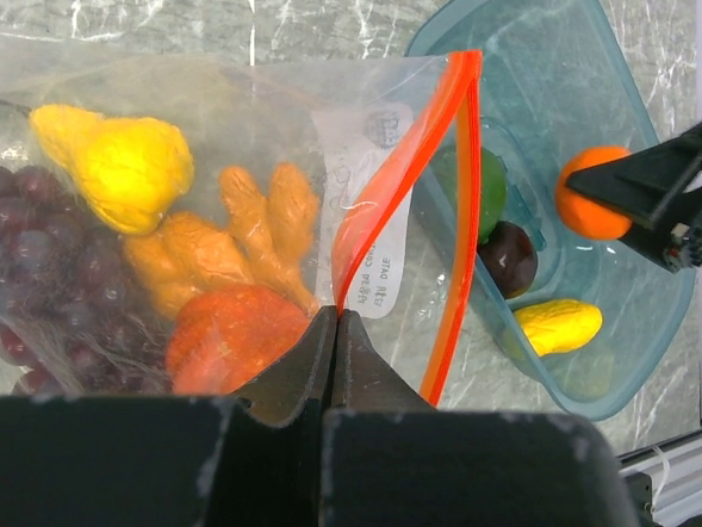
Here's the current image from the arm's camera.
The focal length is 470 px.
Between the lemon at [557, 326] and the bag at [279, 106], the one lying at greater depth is the lemon.
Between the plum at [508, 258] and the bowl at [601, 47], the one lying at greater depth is the bowl.
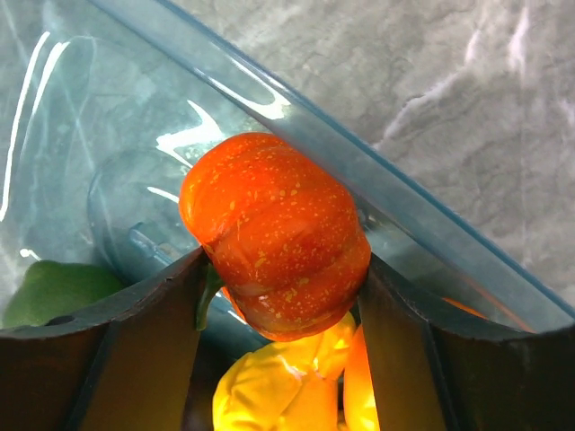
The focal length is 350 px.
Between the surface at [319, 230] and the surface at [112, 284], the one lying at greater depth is the surface at [112, 284].
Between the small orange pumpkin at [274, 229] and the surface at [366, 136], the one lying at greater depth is the surface at [366, 136].
